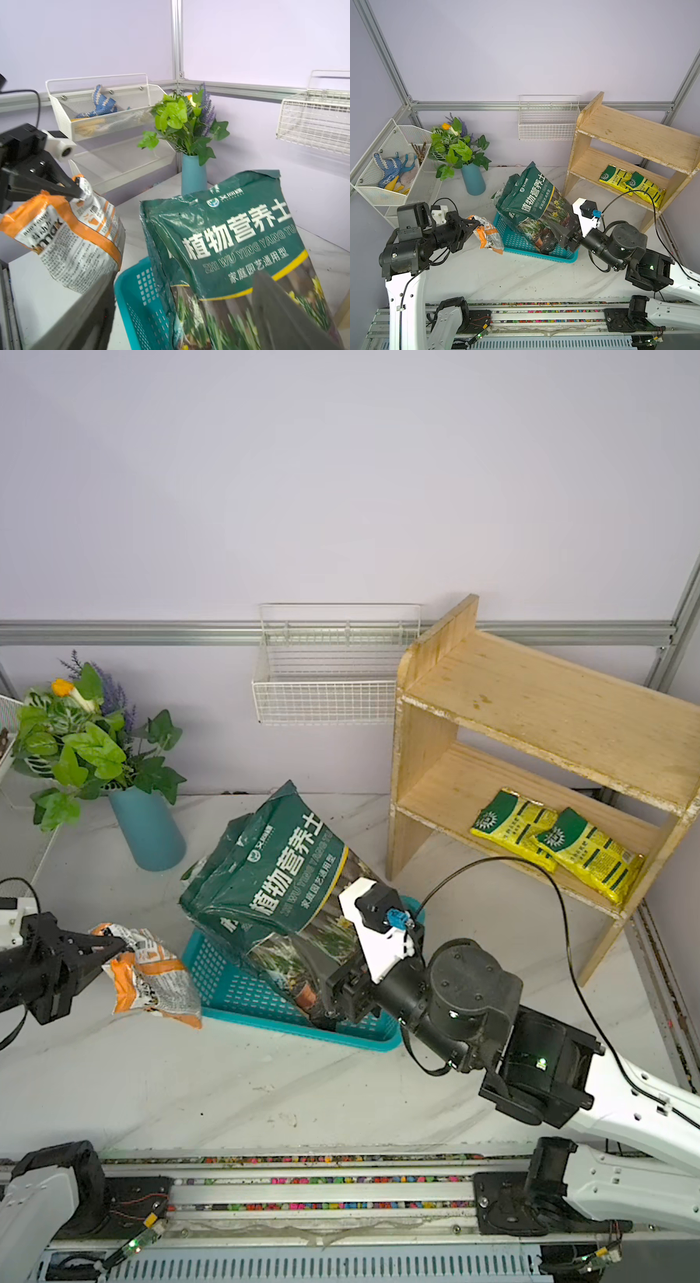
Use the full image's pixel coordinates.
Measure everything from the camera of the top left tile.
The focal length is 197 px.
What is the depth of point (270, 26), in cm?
52.5
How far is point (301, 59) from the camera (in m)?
0.499
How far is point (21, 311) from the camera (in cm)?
45.2
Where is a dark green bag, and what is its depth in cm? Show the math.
Position in the image: (234, 236)
Edges: (159, 294), (307, 253)
Size in the image = √((307 - 159)² + (294 - 253)²) = 154 px
Physical size ≈ 23.2 cm
Distance from the camera = focal length · physical size / size in the image = 197 · 23.2 / 154 = 29.7 cm
